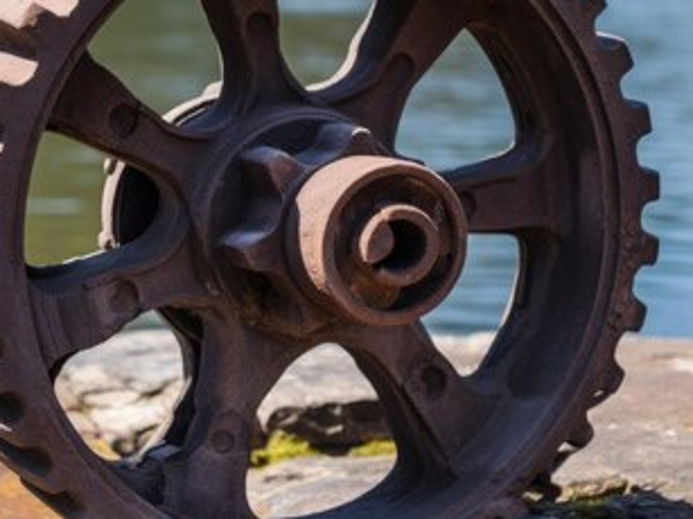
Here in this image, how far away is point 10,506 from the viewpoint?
4.98 metres

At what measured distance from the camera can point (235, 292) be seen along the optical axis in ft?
13.5

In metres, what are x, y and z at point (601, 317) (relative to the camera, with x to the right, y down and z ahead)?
(0.49, 0.11, 4.32)

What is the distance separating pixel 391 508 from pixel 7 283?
3.25ft

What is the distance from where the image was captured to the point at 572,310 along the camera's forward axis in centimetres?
438

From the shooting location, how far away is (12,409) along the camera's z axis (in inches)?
148

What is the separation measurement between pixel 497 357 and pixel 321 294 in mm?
605

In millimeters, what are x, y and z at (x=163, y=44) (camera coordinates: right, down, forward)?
(-1281, -1512, 15666)

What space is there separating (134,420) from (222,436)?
158 centimetres

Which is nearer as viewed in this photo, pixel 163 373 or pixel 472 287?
pixel 163 373

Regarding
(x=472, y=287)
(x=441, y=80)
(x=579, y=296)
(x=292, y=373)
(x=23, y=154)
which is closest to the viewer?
(x=23, y=154)

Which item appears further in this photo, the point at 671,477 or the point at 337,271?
the point at 671,477

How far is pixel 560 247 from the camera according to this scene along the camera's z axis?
175 inches

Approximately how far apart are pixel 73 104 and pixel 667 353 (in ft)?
8.47

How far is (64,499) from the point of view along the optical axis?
12.5ft

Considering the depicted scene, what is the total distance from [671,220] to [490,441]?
528cm

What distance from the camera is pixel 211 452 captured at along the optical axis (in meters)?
4.10

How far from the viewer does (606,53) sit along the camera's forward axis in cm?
428

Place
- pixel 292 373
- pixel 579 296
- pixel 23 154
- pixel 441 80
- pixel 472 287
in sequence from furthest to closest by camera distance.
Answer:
pixel 441 80 → pixel 472 287 → pixel 292 373 → pixel 579 296 → pixel 23 154

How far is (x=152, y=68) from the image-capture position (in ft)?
46.7

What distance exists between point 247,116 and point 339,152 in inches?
8.7

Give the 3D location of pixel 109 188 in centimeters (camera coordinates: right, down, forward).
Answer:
(-45, -13, 423)

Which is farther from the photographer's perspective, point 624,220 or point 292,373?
point 292,373
